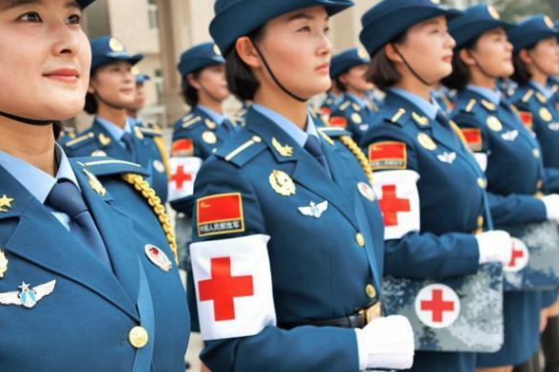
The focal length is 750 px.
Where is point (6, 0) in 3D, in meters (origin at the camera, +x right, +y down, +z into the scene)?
(-0.51, -0.35, 1.38)

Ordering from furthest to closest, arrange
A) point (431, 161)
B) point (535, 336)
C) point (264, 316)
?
point (535, 336) > point (431, 161) > point (264, 316)

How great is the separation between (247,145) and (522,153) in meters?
2.01

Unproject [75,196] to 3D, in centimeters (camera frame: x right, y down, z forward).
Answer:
(-42, 2, 151)

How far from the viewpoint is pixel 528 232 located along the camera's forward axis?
11.9 ft

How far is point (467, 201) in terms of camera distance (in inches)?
117

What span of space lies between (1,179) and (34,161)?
0.11m

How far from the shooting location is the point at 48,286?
1.34 m

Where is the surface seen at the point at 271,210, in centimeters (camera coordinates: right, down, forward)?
(-2, 7, 216)

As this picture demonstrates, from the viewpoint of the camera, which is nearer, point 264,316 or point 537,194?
point 264,316

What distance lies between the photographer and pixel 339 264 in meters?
2.20

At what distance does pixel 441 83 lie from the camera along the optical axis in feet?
14.6

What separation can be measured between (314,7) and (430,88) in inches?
42.3

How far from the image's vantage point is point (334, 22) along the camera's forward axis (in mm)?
30976

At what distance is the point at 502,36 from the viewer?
3982 mm

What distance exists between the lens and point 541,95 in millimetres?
4816

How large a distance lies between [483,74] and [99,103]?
2855 millimetres

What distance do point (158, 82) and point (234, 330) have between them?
2356 centimetres

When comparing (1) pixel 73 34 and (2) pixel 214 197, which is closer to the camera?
(1) pixel 73 34

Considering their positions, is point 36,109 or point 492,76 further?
point 492,76

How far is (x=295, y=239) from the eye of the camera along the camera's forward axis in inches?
85.6

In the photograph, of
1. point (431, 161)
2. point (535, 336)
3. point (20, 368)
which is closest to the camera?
point (20, 368)

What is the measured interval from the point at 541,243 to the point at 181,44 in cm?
1751
